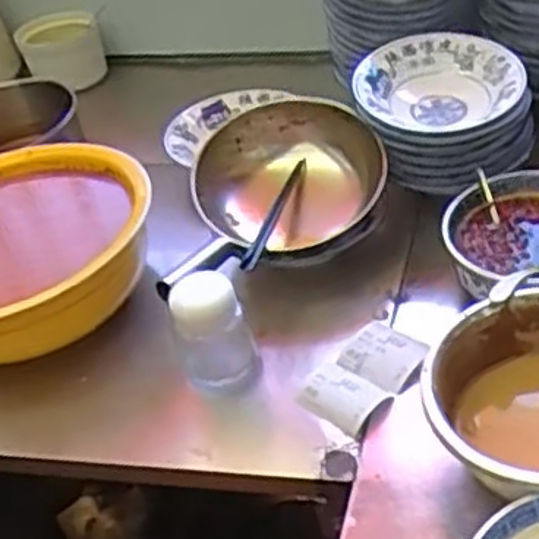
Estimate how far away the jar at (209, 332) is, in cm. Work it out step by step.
Opposite edges: (192, 273), (232, 393)
Physical span: about 12.7 cm
Span in the image = sqrt((232 - 192)^2 + (393 - 273)^2) = 126 px
Focal length: about 910 px
Distance = focal length * physical span / span in the image = 910 * 12.7 / 126 = 91.7 cm
